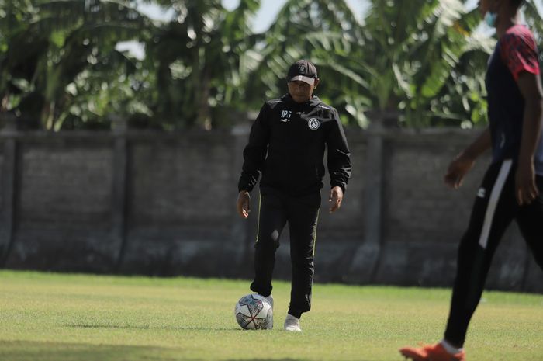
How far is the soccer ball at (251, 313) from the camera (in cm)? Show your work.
Endpoints: (234, 311), (272, 311)
Physical span: about 27.7 cm
Apparent span = 272 - 234 = 38 px
Focal length: about 2300 px
Depth = focal length * physical span / apparent span = 2300 * 27.7 / 38 = 1676.6 cm
